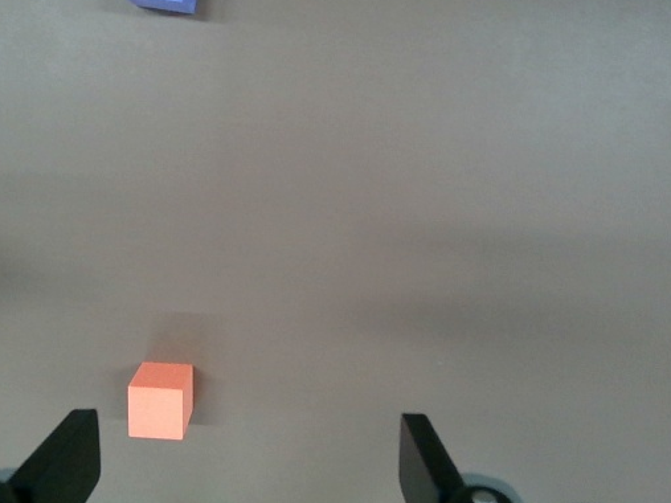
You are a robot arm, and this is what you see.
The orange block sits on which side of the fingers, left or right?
Relative to my fingers, the orange block is on my left.
